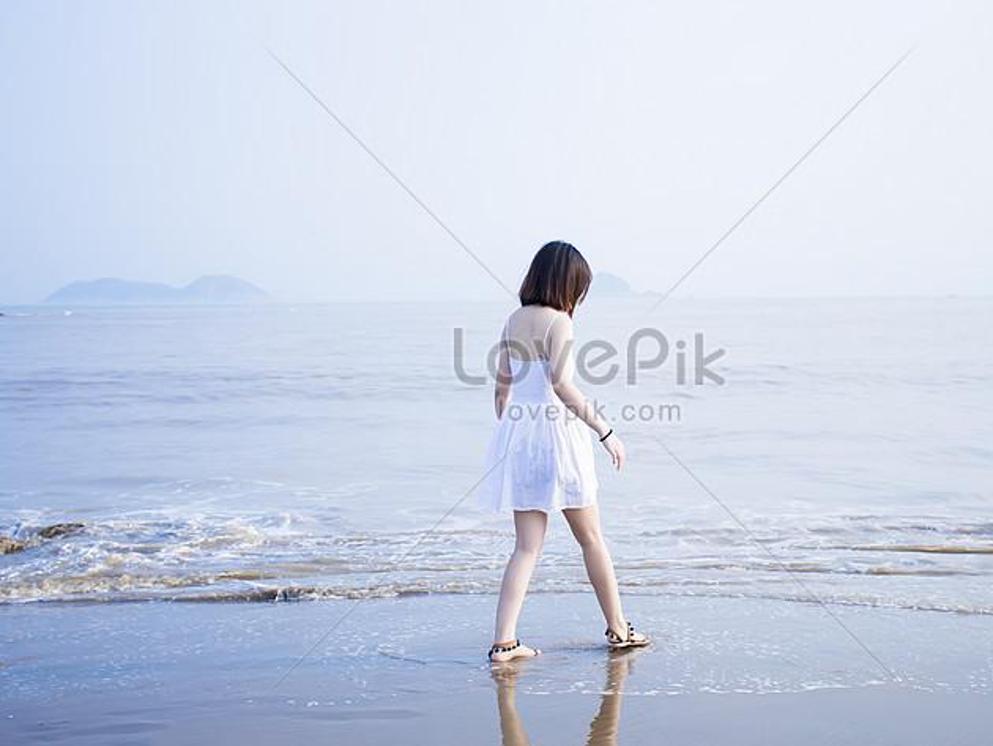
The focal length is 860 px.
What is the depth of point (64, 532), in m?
6.059
